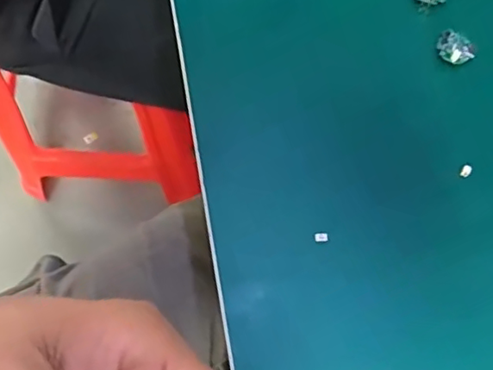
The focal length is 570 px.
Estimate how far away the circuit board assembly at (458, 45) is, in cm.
37.0
